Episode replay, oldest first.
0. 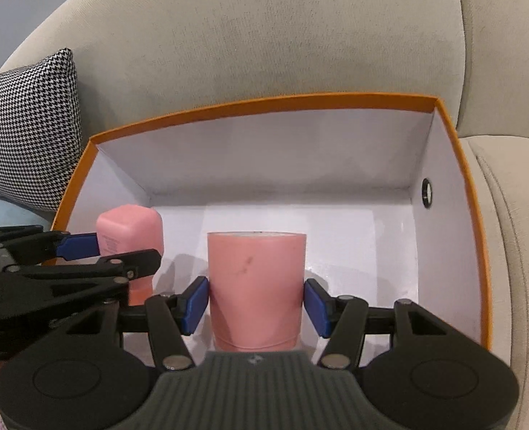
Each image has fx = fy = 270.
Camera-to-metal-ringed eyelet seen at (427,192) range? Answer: 18.0 cm
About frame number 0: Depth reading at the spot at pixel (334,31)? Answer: 21.5 cm
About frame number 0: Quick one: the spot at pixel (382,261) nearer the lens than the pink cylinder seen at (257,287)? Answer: no
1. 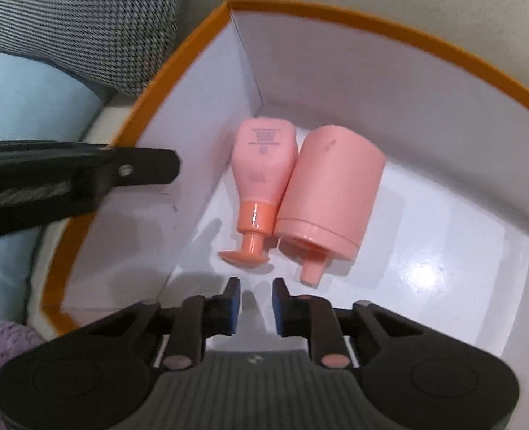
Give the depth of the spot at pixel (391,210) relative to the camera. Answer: 17.9 cm
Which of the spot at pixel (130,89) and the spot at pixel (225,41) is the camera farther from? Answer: the spot at pixel (130,89)
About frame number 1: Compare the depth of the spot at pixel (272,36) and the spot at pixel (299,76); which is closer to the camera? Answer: the spot at pixel (272,36)
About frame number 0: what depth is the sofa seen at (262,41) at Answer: 23.1 cm
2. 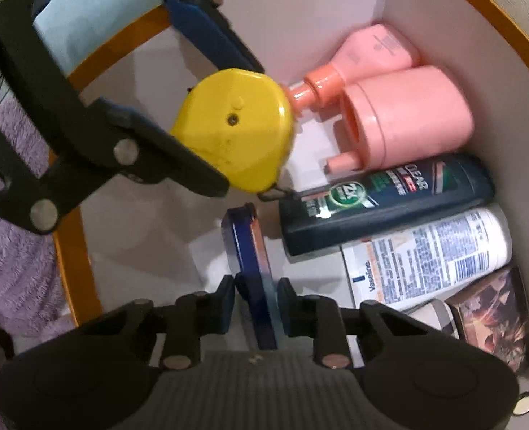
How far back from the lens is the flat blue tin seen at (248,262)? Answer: 11.6 cm
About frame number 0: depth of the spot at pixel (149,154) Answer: 21.6 cm
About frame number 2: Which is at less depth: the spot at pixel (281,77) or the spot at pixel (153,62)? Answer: the spot at pixel (153,62)
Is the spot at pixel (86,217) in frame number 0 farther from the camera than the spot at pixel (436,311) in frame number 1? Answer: yes
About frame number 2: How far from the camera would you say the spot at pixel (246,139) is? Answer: 8.7 cm
